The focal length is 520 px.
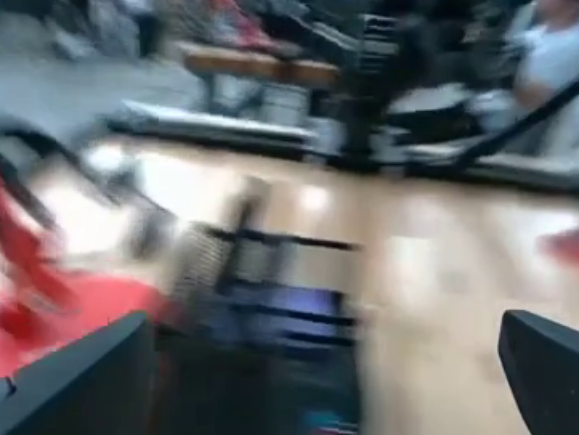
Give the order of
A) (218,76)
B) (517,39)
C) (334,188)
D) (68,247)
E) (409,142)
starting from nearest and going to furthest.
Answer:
(68,247), (517,39), (334,188), (409,142), (218,76)

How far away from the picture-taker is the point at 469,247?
1.762 feet

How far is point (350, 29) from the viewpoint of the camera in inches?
27.39

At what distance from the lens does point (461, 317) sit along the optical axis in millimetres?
416

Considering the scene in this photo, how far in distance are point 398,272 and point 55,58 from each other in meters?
4.743

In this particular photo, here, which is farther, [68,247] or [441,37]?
[441,37]

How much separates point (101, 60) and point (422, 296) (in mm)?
4838

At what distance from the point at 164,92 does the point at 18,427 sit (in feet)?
13.423

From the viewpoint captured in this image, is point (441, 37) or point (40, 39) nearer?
point (441, 37)

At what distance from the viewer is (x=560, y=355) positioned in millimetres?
86

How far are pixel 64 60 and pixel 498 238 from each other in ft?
15.408

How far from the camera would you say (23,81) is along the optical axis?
12.803 feet

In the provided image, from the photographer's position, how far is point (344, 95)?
2.358ft

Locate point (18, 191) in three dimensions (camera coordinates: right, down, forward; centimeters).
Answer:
(-15.1, -1.4, 28.9)

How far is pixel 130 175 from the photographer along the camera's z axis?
618mm

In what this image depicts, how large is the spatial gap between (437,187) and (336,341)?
0.436 metres

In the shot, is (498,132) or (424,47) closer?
(424,47)

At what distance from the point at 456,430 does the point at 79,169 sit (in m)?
0.514

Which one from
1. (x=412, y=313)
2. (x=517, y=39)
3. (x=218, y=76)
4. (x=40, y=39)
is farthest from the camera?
(x=40, y=39)

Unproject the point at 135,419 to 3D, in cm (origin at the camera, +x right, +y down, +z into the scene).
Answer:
(-2.8, 3.7, 9.3)

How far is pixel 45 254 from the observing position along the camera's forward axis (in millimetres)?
282

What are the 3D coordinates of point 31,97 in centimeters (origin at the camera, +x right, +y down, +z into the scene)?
(-172.4, -79.9, 350.1)

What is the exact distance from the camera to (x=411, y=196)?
659mm
